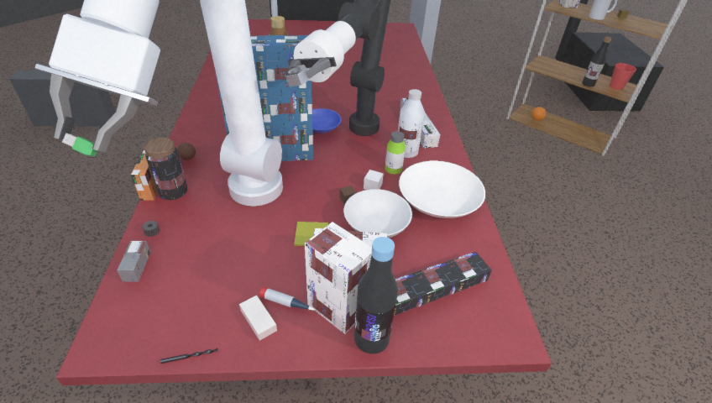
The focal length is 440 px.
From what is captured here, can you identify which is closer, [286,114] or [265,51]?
[265,51]

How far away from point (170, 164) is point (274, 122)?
9.70 inches

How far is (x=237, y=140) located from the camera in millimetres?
877

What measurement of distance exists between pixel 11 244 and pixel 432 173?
1600 millimetres

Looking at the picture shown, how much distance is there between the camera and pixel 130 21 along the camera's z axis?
19.51 inches

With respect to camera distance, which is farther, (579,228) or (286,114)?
(579,228)

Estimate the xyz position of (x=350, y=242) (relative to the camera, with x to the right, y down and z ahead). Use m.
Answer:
(-0.008, 0.063, 0.679)

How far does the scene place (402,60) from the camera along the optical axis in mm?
1569

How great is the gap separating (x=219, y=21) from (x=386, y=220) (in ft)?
1.638

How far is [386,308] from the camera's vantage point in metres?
0.637

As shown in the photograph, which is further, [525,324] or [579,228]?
[579,228]

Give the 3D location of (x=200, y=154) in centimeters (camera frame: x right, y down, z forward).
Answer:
(-39.1, -11.9, 110.2)

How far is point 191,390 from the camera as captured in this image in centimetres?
126.4

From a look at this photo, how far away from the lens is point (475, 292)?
2.689 ft

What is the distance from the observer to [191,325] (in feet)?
2.438

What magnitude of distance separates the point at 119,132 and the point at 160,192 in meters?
1.513

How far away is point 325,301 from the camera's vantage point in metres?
0.729

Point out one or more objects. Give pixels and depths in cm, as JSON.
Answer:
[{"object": "bottle", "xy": [376, 300], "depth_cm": 62.3}, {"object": "box", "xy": [335, 274], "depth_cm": 65.9}, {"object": "plug", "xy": [80, 144], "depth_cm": 51.1}, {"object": "ball", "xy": [186, 151], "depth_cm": 105.3}]
